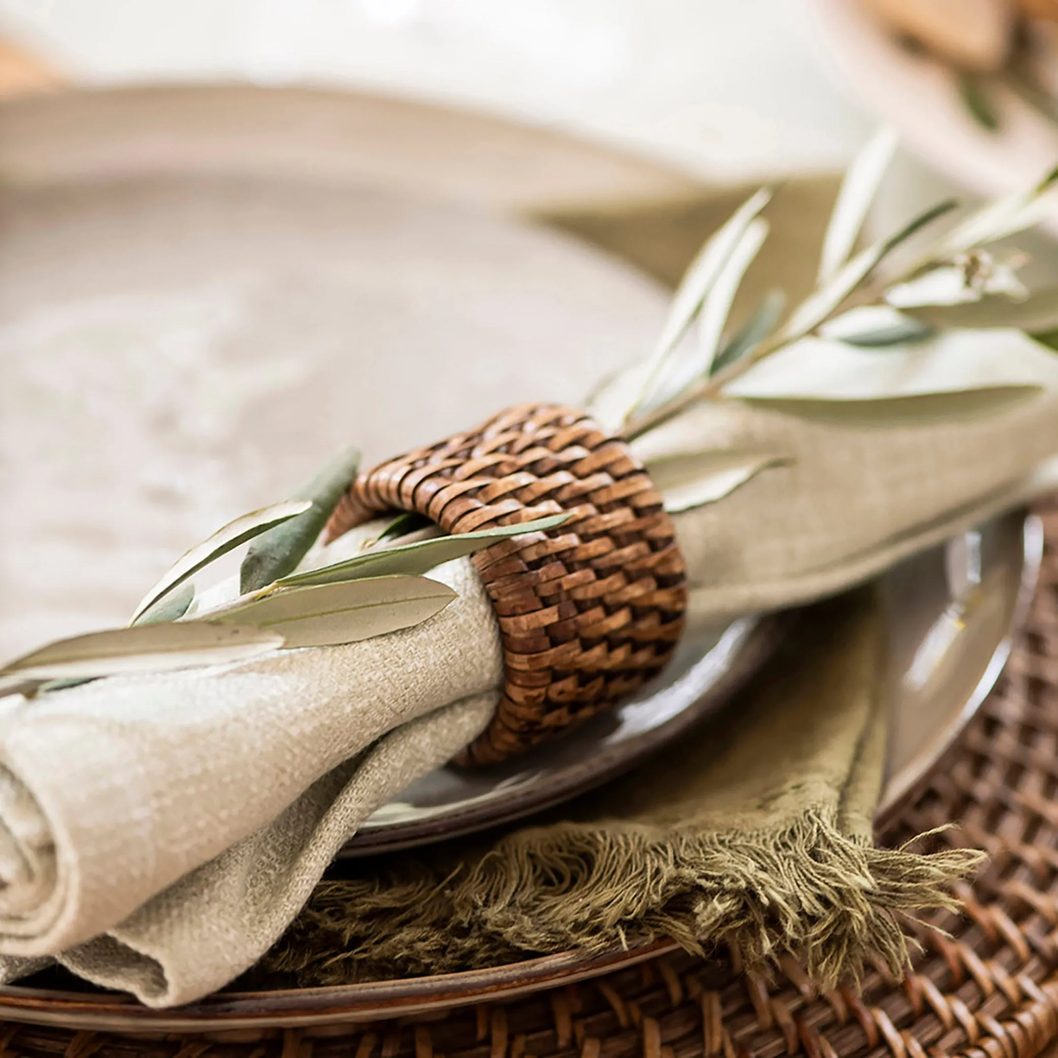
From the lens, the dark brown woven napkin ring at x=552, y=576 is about 11.4 inches away.
